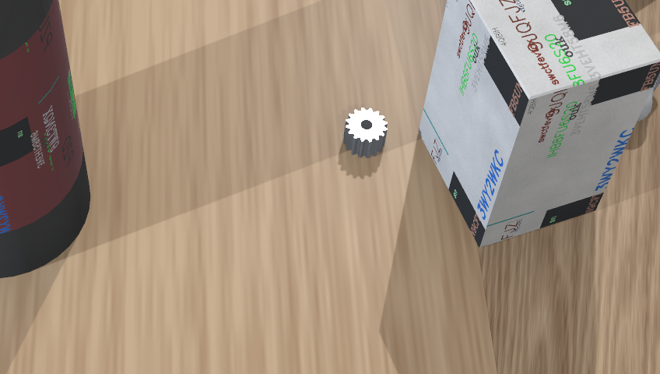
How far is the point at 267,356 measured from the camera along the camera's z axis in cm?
58.3

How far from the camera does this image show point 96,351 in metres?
0.578

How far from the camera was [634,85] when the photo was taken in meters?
0.546

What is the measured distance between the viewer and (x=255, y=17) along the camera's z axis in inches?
27.40

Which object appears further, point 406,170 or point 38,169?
point 406,170

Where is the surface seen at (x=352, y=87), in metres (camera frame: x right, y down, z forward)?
(0.012, -0.054, 0.674)

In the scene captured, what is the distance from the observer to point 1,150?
515 mm

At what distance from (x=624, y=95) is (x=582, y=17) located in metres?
0.039

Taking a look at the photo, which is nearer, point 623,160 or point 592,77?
point 592,77

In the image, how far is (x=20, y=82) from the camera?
49.1 cm

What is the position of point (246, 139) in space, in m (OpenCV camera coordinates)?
(-0.044, -0.025, 0.650)

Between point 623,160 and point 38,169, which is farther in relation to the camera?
point 623,160

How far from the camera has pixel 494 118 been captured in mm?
559

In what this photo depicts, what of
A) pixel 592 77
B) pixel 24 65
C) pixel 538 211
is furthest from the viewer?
pixel 538 211

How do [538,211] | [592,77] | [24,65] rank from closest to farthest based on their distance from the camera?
[24,65], [592,77], [538,211]

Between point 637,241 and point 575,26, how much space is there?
0.462 ft

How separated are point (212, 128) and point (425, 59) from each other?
4.97 inches

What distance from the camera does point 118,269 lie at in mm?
602

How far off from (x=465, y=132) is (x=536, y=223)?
0.065 meters

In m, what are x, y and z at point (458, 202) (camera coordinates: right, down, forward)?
(0.065, 0.008, 0.632)

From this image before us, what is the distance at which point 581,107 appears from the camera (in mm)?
544

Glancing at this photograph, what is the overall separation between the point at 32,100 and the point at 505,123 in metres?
0.204

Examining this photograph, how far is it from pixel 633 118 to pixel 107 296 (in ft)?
0.857
